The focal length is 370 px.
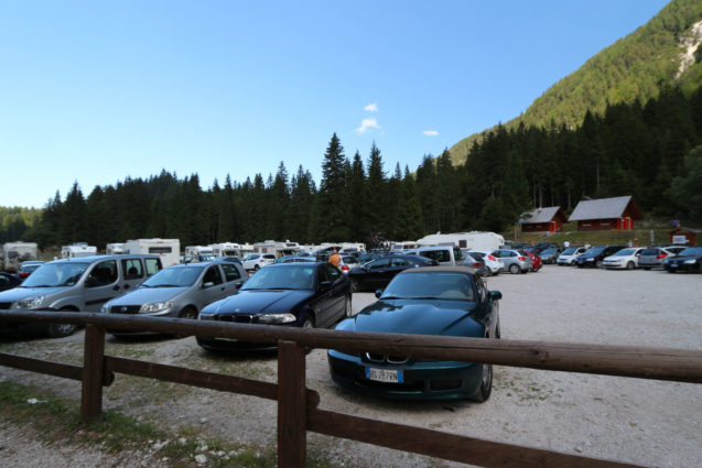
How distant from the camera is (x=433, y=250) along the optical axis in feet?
61.2

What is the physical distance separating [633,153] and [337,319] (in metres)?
87.5

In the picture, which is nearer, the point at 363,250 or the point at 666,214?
the point at 363,250

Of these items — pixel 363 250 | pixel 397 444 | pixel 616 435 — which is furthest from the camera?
pixel 363 250

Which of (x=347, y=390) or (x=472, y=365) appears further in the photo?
(x=347, y=390)

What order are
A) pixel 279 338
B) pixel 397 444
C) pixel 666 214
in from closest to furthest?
pixel 397 444, pixel 279 338, pixel 666 214

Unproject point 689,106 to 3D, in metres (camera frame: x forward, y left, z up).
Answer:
(76.94, -70.55, 26.66)

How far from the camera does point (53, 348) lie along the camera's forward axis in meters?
7.18

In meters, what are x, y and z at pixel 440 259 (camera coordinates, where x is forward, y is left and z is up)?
(18.28, -4.42, -1.26)

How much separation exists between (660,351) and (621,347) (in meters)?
0.16

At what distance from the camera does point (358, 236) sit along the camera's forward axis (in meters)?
62.1

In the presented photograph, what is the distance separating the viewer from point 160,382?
5004mm

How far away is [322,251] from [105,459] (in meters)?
33.8

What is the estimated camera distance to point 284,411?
258 centimetres

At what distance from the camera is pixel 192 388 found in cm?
477

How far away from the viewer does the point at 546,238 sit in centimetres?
5819

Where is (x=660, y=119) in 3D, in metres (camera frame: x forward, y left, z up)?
(75.62, -63.47, 23.49)

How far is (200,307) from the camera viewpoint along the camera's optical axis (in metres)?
8.33

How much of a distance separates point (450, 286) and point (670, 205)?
249 ft

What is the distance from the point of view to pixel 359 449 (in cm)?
319

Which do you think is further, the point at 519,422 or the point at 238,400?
the point at 238,400

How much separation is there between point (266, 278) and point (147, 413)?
3.97 meters

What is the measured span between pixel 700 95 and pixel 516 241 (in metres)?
53.1
